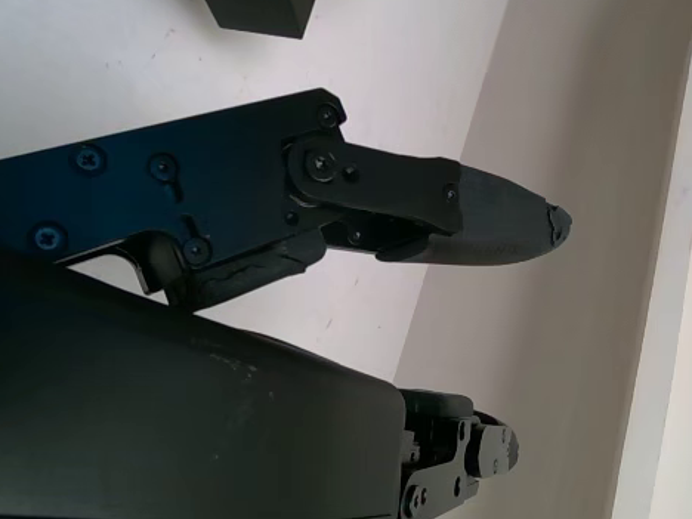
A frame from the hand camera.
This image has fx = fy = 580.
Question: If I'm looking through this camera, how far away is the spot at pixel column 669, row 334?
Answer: 0.655 m.

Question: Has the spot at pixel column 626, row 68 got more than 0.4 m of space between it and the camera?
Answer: Yes.

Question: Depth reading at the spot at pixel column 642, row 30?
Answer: 0.870 m.

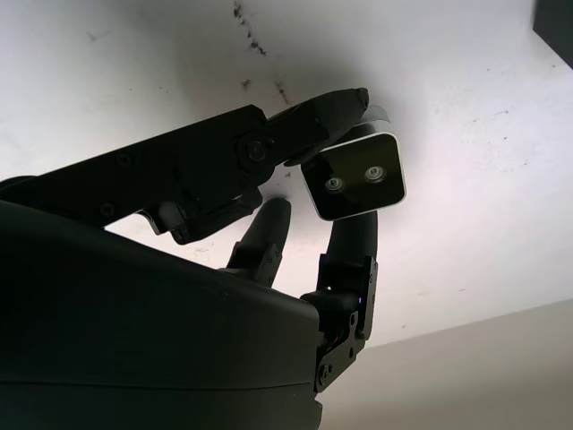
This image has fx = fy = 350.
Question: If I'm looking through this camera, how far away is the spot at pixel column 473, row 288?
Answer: 0.403 m.

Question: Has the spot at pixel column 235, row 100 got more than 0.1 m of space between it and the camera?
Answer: Yes.

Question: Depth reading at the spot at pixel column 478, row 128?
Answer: 0.188 m.

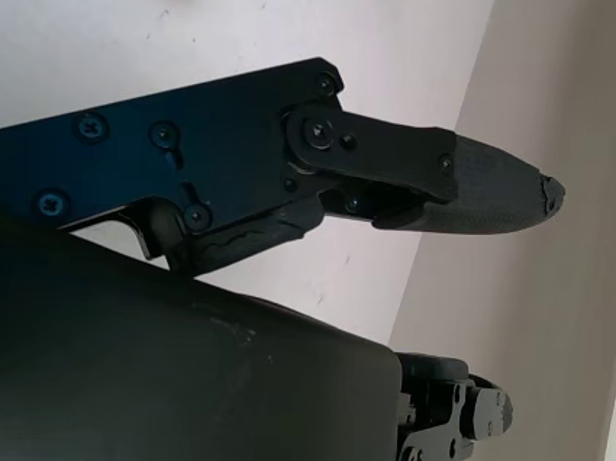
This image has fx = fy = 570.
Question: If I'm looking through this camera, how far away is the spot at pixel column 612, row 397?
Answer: 0.639 m.

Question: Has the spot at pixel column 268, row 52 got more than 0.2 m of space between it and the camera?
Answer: Yes.

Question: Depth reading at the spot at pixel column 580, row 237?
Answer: 0.812 m.

